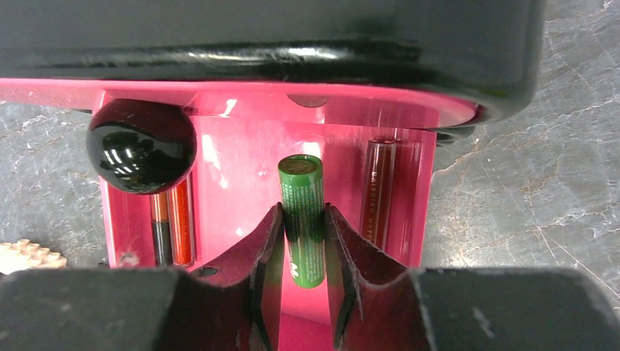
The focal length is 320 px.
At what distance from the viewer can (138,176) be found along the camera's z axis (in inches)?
3.59

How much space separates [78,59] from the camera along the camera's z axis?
0.061 metres

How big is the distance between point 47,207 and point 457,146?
0.402 m

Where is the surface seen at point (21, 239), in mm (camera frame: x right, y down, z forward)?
(-320, 70, 350)

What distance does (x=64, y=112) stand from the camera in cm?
32.1

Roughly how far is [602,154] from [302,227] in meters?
0.185

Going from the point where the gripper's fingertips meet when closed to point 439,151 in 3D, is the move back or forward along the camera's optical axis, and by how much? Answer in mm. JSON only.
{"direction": "forward", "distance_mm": 62}

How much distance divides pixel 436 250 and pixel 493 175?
6.1cm

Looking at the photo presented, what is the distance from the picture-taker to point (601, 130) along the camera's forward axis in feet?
0.603

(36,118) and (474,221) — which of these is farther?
(36,118)

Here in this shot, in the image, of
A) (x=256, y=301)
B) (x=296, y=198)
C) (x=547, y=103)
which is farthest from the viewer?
(x=547, y=103)

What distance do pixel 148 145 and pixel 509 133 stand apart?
0.673ft

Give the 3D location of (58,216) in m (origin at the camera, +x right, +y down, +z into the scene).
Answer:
(-0.263, 0.042, 0.330)

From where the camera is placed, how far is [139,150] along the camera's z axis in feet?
0.289

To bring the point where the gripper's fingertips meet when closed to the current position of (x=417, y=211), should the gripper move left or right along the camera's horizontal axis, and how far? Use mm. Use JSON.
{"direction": "right", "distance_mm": 44}

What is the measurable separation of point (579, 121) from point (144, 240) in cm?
27.4

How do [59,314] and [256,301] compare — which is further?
[256,301]

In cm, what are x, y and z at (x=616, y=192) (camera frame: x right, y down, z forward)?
(17.9, 0.9, 18.3)

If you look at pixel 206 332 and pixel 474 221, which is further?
pixel 474 221

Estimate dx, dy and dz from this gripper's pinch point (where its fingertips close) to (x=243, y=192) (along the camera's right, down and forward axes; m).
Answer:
(-0.036, -0.007, 0.033)

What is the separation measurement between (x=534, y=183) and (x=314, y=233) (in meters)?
0.151

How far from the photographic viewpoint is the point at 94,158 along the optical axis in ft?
0.292

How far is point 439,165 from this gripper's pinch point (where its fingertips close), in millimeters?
112

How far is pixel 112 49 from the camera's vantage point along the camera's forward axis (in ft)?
0.187

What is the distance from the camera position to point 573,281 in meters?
0.033

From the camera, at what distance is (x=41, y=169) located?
13.22 inches

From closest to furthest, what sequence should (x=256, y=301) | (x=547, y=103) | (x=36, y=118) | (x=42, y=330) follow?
(x=42, y=330) → (x=256, y=301) → (x=547, y=103) → (x=36, y=118)
